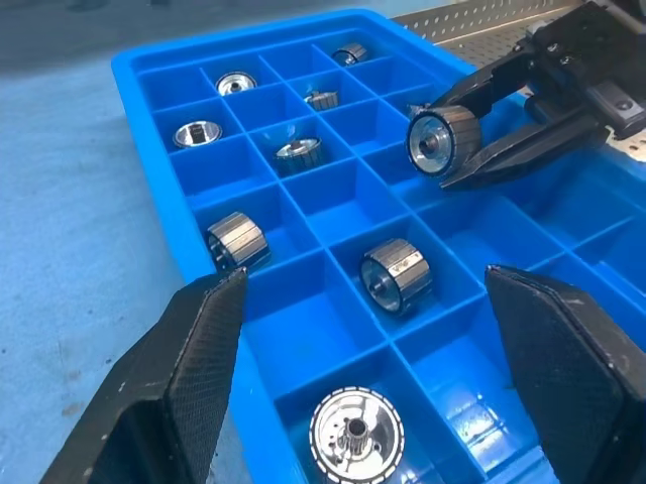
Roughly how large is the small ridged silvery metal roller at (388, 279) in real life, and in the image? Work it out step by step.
Actual size ≈ 3.6 cm
Edge pixels: (371, 297), (418, 250)
Size in the image = √((418 - 371)² + (297 - 250)²) = 66 px
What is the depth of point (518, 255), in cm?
22.9
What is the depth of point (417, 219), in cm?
22.0
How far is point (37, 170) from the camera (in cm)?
30.7
